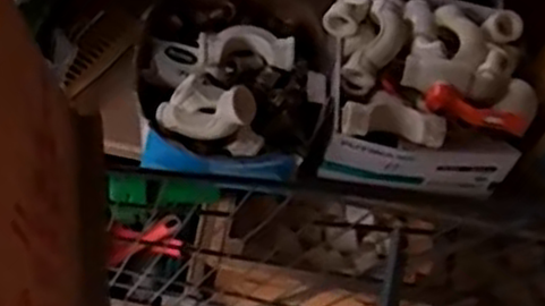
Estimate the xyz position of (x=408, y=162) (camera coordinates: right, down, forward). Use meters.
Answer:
(0.141, 0.010, 0.843)

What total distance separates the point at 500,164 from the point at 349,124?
0.575 ft

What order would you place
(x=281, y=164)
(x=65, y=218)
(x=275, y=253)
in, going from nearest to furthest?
(x=65, y=218) → (x=281, y=164) → (x=275, y=253)

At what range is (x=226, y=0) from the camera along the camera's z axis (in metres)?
0.894

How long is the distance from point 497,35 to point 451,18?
0.057 m

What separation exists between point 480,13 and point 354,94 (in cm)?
18.7

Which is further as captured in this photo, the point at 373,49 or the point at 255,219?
the point at 255,219

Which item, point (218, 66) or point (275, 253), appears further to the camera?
point (275, 253)

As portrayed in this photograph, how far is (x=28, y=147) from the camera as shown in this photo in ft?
1.464

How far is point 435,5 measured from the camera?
915 millimetres

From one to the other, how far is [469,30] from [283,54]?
0.209m

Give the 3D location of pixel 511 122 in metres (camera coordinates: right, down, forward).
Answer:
(0.235, -0.030, 0.807)

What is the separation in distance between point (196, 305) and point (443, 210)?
301 mm

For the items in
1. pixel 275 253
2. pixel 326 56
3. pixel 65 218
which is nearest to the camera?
pixel 65 218

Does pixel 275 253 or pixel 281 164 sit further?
pixel 275 253

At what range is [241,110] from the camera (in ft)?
2.470

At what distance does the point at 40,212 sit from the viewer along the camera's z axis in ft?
1.488

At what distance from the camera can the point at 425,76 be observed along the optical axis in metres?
0.831

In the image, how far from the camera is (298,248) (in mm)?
1207

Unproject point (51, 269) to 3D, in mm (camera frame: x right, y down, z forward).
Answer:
(-129, 68, 463)

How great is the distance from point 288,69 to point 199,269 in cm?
35.1

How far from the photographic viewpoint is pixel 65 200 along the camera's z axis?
0.519 meters

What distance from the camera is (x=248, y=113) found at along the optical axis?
75.7cm
